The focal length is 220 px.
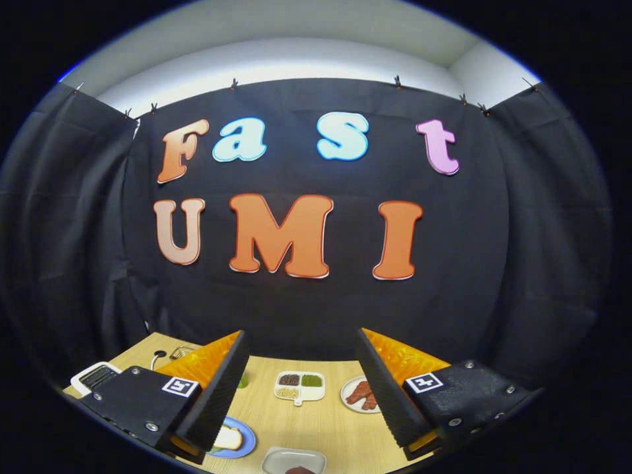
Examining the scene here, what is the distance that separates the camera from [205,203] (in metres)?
0.743

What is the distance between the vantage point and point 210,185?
2.419ft

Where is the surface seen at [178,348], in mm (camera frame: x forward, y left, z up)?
(619, 543, -509)

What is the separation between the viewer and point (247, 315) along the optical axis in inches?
30.08

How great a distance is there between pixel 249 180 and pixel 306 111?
0.368 metres

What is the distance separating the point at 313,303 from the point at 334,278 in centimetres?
12.9

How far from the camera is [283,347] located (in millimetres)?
755

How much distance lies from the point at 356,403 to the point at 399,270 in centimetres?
50.7

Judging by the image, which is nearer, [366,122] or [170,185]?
[366,122]

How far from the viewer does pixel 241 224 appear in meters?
0.725

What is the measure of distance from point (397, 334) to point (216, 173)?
3.228ft

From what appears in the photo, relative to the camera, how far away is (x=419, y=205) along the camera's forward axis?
2.170 feet

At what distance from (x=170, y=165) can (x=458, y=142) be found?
3.975 ft

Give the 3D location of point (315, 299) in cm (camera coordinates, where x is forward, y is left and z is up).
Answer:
(72.1, -0.1, -24.7)

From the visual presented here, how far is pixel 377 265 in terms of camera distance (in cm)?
69.0

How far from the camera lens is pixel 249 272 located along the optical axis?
74.5 cm

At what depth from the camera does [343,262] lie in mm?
699

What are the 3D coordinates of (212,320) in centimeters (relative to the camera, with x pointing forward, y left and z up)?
(79.9, 44.9, -41.6)

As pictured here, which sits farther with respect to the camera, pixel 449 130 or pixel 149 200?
pixel 149 200

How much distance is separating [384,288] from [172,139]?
45.79 inches
